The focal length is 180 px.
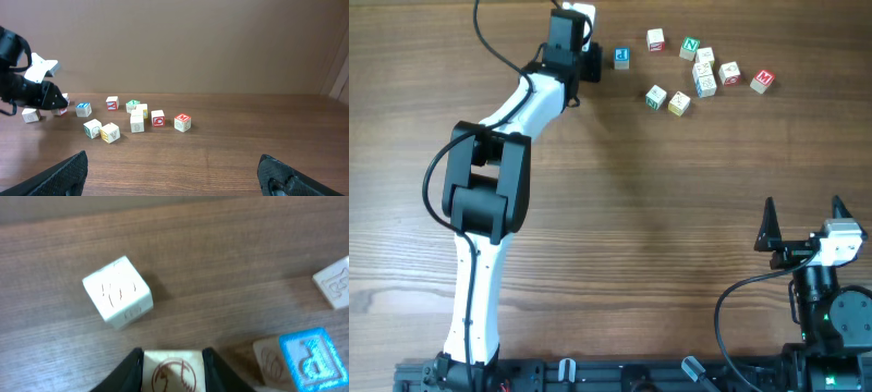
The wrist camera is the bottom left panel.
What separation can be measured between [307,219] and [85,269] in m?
0.22

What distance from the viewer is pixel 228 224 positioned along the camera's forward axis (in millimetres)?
170

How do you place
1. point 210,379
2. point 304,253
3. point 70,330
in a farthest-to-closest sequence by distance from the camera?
point 304,253, point 70,330, point 210,379

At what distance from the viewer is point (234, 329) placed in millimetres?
131

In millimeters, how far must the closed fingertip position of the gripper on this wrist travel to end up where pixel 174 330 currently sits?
35

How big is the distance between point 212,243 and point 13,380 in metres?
0.18

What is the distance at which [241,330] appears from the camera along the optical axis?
0.431 ft

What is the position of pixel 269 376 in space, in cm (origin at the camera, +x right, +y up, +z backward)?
(5.9, -5.2, -11.0)

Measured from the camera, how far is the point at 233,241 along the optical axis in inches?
6.38

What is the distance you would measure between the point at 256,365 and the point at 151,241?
0.422 ft

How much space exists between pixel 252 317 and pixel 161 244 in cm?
9.7

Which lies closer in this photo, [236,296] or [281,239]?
[236,296]

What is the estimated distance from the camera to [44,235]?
15.5cm

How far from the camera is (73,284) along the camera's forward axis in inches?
5.47

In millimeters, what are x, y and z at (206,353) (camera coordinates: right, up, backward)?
(15, -28, -85)

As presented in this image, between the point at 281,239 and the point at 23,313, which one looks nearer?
the point at 23,313

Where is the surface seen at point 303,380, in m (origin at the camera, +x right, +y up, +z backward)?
(0.066, -0.045, -0.090)

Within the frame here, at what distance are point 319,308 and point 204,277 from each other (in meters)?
0.10

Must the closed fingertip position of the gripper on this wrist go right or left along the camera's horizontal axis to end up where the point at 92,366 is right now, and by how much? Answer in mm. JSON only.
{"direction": "left", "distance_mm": 54}

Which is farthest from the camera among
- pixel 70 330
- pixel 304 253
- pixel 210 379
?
pixel 304 253

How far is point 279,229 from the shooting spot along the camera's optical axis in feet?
0.56

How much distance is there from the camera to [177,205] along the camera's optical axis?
17.5 centimetres

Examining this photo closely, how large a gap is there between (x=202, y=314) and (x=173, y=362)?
0.06 metres

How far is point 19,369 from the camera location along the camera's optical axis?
11.5 cm

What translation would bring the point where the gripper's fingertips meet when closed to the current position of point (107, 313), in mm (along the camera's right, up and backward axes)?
(-37, 23, -6)

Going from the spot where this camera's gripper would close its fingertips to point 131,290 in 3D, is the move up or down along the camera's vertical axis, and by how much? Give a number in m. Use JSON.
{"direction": "up", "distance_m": 0.036}
